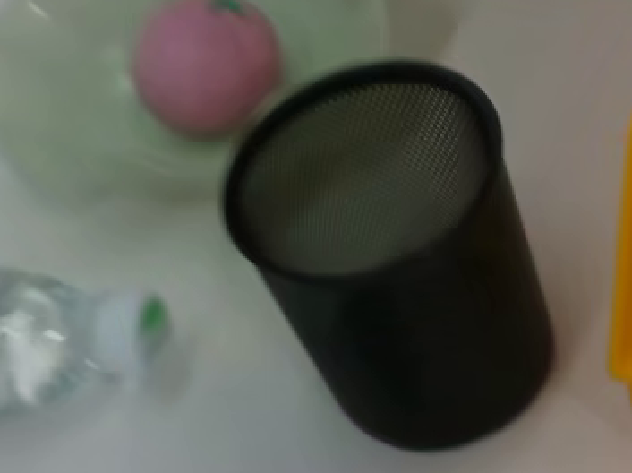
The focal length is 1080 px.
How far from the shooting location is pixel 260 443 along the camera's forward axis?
388 mm

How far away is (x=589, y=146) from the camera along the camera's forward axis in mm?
426

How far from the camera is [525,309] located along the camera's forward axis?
34.0 centimetres

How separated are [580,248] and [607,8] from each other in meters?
0.128

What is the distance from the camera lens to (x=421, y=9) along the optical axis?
511 millimetres

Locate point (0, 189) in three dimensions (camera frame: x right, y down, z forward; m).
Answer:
(-0.157, -0.024, 0.533)

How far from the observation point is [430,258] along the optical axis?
28.8cm

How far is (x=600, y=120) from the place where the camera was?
0.433 metres

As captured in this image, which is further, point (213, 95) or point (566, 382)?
point (213, 95)

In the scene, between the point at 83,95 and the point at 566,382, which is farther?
the point at 83,95

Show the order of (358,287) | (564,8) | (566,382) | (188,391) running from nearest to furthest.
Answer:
(358,287) → (566,382) → (188,391) → (564,8)

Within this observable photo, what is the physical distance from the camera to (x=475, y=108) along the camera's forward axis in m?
0.315

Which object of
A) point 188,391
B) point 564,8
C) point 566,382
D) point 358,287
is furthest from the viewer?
point 564,8

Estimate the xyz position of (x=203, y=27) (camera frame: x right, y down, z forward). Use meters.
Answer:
(-0.048, -0.090, 0.462)

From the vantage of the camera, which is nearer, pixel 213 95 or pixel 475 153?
pixel 475 153

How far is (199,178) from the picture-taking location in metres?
0.457

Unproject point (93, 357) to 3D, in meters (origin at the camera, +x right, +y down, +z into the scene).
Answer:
(-0.081, 0.044, 0.394)

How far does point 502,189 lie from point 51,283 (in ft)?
0.619

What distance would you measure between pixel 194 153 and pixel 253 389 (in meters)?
0.113

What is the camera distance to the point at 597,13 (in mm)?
472

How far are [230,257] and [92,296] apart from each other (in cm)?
6.9

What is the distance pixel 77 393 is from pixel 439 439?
0.154 meters

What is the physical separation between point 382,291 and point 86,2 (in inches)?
12.93
